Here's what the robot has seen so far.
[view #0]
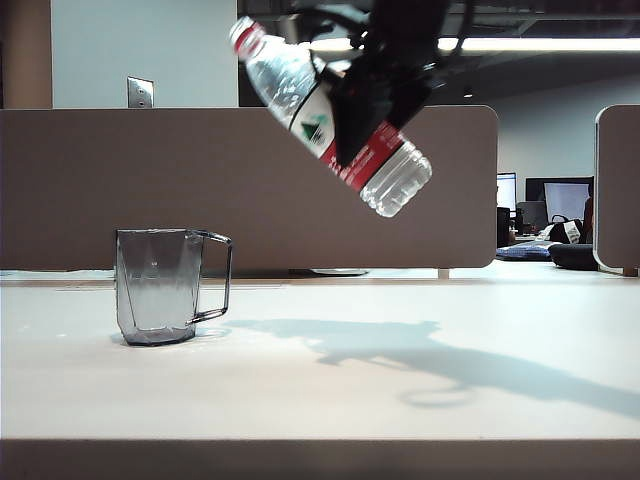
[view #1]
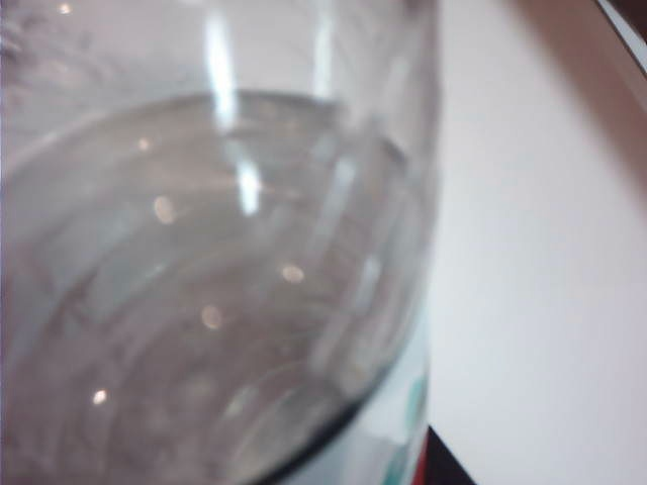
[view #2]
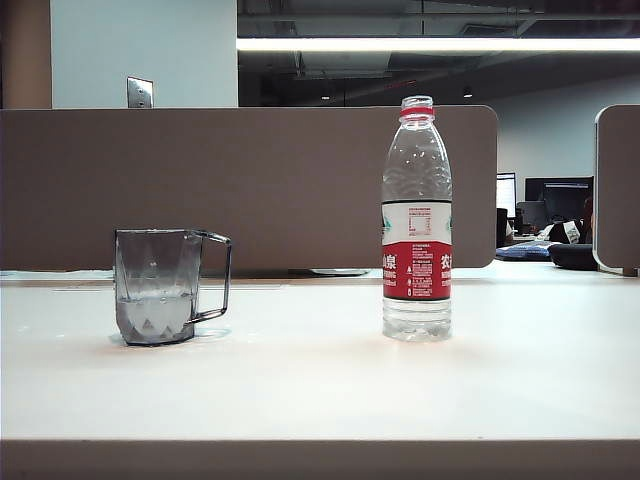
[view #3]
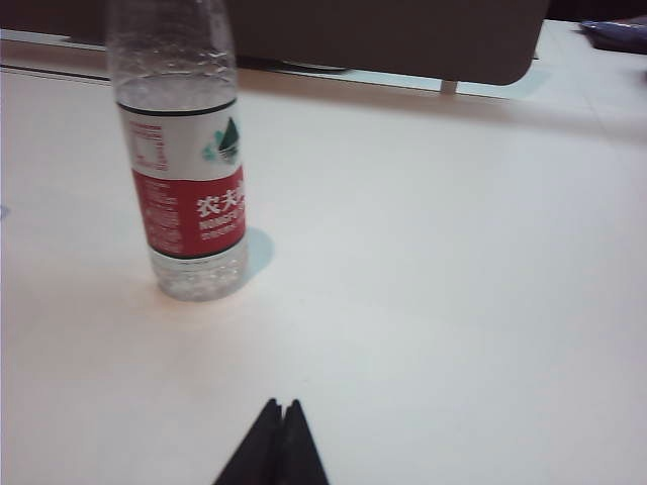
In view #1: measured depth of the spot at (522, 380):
34.0 centimetres
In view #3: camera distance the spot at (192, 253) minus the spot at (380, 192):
-15.4 centimetres
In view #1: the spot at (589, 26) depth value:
45.6 centimetres
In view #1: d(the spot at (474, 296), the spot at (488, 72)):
19.3 centimetres
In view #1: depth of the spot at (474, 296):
33.8 centimetres
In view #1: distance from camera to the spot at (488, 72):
39.1 centimetres
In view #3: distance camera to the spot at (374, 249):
36.0 centimetres
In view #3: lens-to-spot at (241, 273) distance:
31.5 centimetres
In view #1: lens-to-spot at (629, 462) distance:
36.5 centimetres
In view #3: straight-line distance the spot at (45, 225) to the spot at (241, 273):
17.4 centimetres
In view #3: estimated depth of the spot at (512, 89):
71.8 centimetres
